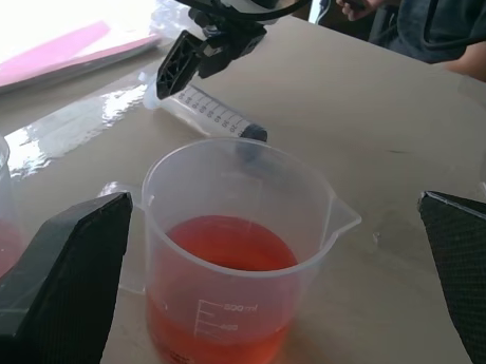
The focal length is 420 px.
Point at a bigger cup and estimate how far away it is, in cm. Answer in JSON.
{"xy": [245, 221], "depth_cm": 24.2}
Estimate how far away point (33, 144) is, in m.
0.355
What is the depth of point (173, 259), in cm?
16.8
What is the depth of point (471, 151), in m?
0.442
